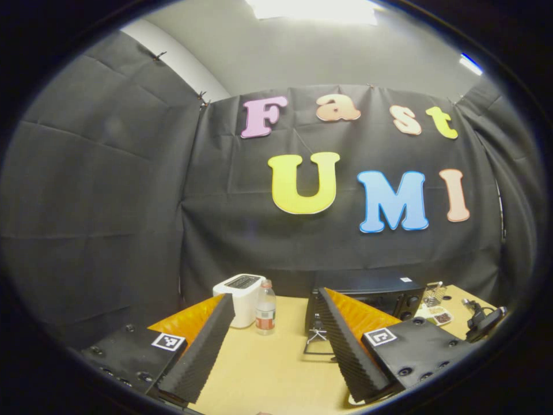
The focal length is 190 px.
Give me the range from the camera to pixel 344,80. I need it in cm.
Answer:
193.1 cm.
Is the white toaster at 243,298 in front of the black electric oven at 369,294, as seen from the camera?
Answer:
No.
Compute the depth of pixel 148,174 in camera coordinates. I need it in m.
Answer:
0.705 m.
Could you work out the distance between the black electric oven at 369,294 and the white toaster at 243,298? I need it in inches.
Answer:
14.8 in.
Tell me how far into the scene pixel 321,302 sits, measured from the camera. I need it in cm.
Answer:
13.0 cm.
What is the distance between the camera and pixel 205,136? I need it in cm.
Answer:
106.2 cm.
